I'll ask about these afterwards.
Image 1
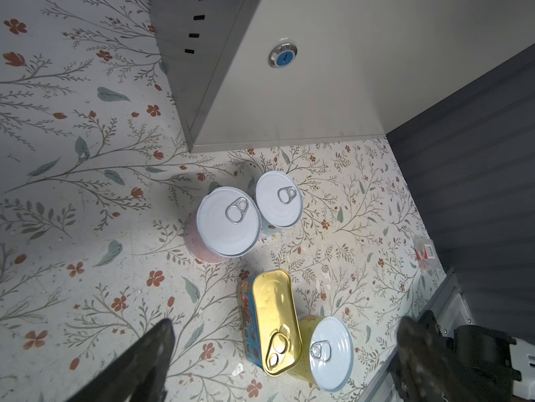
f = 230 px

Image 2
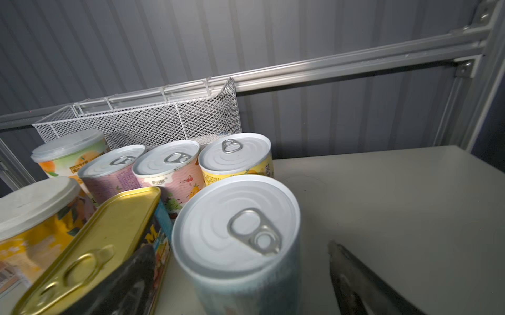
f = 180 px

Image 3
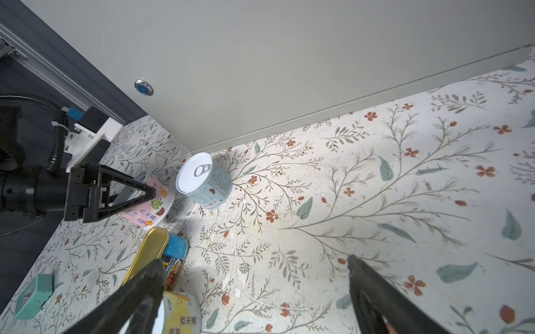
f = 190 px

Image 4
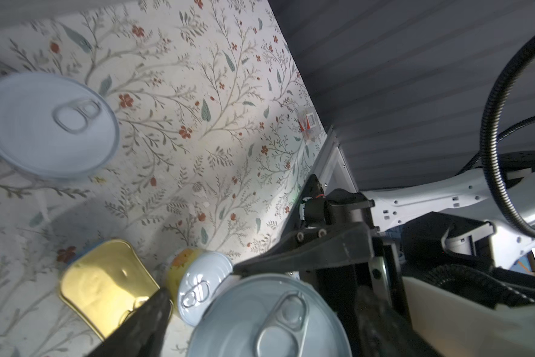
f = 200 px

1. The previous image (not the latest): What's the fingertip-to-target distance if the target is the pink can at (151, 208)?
From the fingertips, the distance to the pink can at (151, 208) comes to 27.3 cm.
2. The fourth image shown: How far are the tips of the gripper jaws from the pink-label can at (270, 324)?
The pink-label can at (270, 324) lies roughly 1.0 cm from the fingertips.
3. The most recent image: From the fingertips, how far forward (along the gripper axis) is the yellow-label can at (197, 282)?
Counting only the direction the gripper points, the yellow-label can at (197, 282) is ahead of the jaw tips by 9.1 cm.
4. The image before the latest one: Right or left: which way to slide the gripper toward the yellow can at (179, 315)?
Relative to my fingers, the yellow can at (179, 315) is on my left.
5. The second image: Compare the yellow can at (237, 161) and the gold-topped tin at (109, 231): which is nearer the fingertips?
Of the yellow can at (237, 161) and the gold-topped tin at (109, 231), the one with less distance to the fingertips is the yellow can.
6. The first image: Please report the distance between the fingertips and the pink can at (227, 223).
Straight-line range from the fingertips to the pink can at (227, 223): 16.9 cm.
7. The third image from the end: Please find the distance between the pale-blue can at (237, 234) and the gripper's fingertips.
From the end effector fingertips to the pale-blue can at (237, 234) it is 1.3 cm.
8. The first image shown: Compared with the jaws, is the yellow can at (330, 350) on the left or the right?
For alignment with the yellow can at (330, 350), the direction of travel is right.
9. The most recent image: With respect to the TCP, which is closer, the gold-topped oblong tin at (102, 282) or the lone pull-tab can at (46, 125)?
Between the gold-topped oblong tin at (102, 282) and the lone pull-tab can at (46, 125), the end effector is closest to the gold-topped oblong tin.
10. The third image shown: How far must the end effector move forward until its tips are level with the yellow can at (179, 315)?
Moving straight along its axis, the tool tip reaches the level of the yellow can at (179, 315) after 6.1 cm.
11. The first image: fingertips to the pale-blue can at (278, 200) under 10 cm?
No
